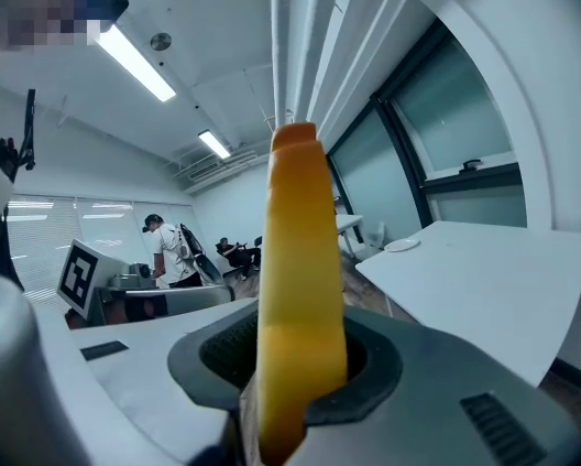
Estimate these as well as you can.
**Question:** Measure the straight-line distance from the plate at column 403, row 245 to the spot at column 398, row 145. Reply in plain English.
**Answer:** Approximately 2.9 ft.

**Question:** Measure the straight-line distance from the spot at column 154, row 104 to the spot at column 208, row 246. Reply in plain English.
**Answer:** Approximately 12.5 ft.

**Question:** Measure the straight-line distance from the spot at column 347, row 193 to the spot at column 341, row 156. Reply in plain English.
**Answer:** Approximately 2.2 ft.

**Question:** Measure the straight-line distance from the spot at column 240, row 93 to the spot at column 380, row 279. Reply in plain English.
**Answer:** Approximately 10.3 ft.

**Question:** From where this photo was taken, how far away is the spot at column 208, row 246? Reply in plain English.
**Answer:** Close to 15.2 ft.

